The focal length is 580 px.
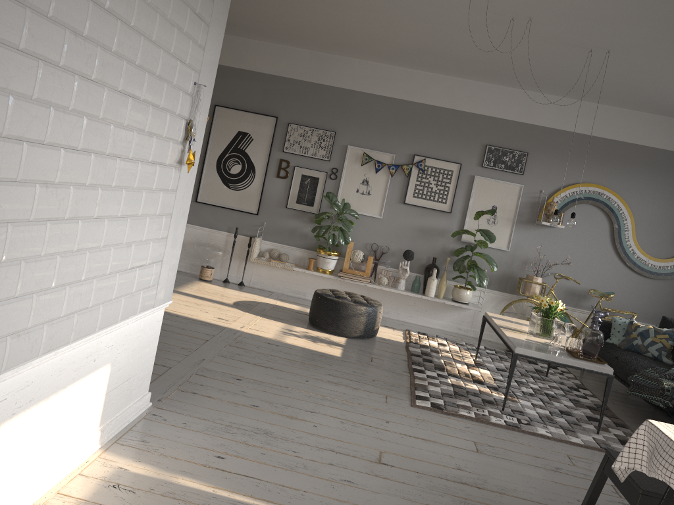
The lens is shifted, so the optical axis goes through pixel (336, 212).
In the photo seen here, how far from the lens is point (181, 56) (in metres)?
2.63

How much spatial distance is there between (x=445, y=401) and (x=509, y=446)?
0.63 m

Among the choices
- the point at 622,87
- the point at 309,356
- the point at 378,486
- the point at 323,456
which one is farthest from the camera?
the point at 622,87

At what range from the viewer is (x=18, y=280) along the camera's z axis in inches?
70.4

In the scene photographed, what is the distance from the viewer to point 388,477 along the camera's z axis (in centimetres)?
294

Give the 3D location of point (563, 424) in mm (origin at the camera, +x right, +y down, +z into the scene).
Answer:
(1678, 1568, 4309)

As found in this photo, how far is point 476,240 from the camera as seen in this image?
22.4ft

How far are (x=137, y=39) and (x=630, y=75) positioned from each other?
15.9 feet

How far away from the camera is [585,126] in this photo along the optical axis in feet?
22.4

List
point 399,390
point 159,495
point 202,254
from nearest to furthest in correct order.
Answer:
point 159,495 → point 399,390 → point 202,254

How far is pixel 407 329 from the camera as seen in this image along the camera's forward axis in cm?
663

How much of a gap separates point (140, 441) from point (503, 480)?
193 cm

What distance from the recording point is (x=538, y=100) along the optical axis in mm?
6880

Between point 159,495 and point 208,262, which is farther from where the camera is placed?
point 208,262

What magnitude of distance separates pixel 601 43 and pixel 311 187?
3592 millimetres

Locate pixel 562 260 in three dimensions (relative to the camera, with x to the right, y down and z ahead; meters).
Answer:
(2.66, 0.57, 6.88)

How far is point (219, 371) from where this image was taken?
397 cm

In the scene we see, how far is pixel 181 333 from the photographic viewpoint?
4.67 metres

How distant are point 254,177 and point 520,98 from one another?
3345 millimetres

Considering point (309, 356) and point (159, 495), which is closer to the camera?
point (159, 495)

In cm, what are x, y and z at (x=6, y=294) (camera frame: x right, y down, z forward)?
(-98, 24, 174)

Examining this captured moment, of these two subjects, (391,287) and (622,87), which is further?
(391,287)

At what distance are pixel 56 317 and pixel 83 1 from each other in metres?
1.07
